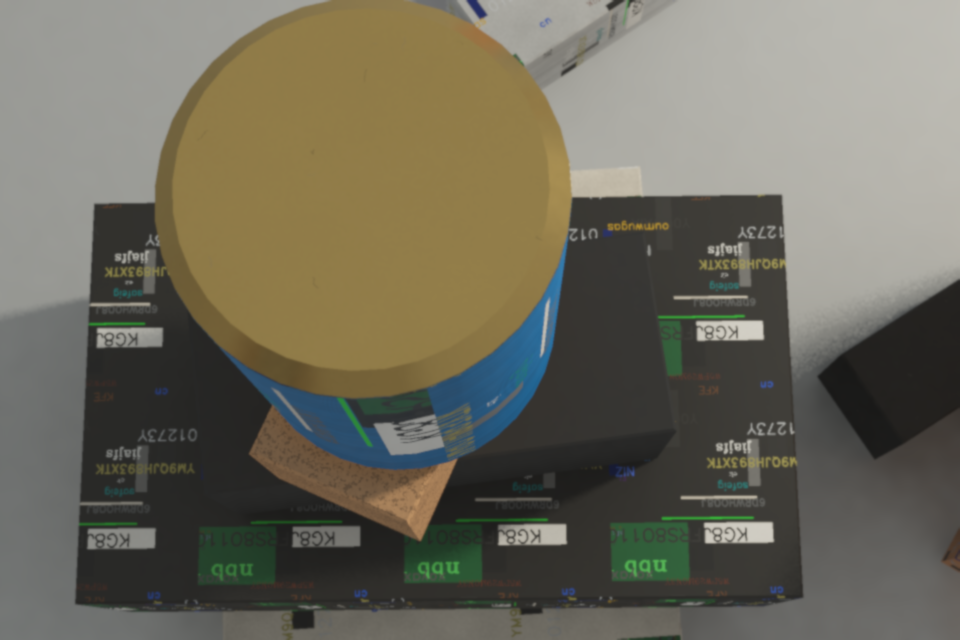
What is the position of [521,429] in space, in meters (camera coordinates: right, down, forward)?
(0.011, 0.030, 0.423)

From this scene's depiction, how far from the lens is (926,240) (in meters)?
0.60

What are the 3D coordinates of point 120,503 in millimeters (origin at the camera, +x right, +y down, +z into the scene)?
(-112, 57, 481)

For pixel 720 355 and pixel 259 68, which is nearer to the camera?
pixel 259 68

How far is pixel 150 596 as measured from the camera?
474 millimetres

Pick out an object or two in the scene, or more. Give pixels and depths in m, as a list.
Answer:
- can (372, 226): 0.268 m

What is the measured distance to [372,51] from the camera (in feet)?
0.90

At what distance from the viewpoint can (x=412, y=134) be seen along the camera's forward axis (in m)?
0.27

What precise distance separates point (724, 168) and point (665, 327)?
14.0cm

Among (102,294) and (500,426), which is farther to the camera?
(102,294)

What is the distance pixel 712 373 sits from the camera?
19.14 inches

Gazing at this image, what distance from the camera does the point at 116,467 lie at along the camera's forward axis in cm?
48.3

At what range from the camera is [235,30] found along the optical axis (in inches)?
24.64

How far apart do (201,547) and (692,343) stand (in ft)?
0.54

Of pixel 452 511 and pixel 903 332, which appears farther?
pixel 903 332

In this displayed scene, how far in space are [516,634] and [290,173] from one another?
1.021 ft

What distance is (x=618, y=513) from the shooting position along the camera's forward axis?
477mm

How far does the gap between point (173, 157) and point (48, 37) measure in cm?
38.5
